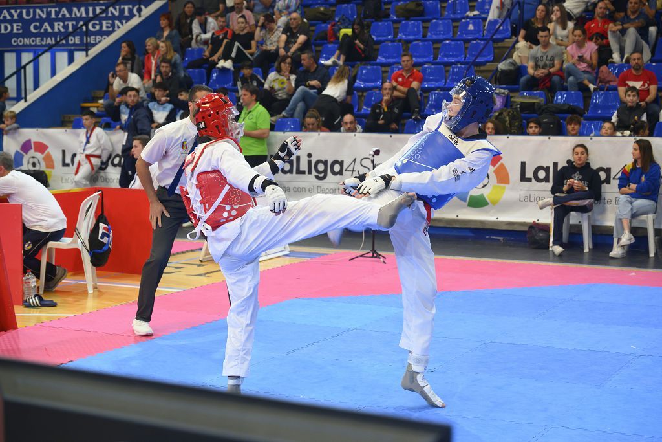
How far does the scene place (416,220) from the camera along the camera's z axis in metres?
4.62

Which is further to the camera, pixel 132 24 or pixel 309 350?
pixel 132 24

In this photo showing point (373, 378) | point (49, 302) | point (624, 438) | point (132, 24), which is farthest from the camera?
point (132, 24)

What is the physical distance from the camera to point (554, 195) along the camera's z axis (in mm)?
10375

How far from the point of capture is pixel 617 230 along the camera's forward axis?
33.1 ft

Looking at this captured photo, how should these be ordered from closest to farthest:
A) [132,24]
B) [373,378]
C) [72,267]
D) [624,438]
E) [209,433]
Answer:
[209,433] < [624,438] < [373,378] < [72,267] < [132,24]

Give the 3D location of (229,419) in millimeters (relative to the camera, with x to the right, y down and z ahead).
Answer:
(-112, 220, 839)

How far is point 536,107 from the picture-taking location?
39.7 feet

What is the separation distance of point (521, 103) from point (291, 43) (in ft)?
16.0

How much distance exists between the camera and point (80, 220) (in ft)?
26.2

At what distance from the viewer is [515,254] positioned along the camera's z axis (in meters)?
10.3

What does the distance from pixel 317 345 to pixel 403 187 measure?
6.92ft

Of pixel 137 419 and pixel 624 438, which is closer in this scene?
pixel 137 419

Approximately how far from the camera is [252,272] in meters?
4.57

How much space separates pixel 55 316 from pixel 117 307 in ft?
1.97

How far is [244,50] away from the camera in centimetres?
1532

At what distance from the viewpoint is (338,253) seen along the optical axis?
10391 millimetres

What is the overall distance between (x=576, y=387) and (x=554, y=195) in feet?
18.9

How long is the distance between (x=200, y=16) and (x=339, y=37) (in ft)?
12.0

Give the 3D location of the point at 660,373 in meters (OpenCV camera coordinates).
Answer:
(2.33, 1.08, 5.34)

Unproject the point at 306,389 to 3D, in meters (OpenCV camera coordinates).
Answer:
(-0.16, 1.11, 4.99)

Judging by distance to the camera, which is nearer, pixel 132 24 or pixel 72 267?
pixel 72 267

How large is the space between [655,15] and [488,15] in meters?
3.05
